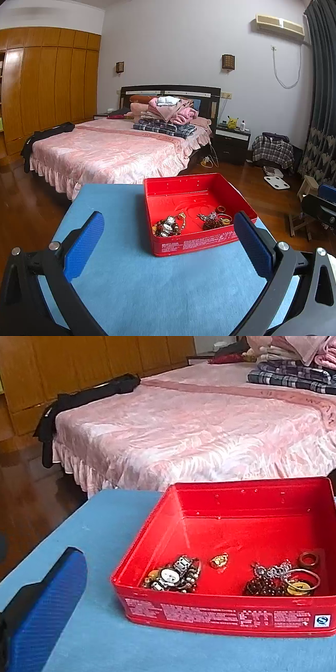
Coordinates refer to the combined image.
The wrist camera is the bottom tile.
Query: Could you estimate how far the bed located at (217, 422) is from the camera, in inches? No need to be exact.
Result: 44 in, roughly.
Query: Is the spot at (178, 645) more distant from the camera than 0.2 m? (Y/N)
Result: Y
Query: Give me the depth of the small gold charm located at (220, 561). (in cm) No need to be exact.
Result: Approximately 43 cm.
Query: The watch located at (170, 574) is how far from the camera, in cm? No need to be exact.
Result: It's roughly 41 cm from the lens.
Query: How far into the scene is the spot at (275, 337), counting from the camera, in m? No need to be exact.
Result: I'd say 1.36 m.
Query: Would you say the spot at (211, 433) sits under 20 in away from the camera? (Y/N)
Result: N
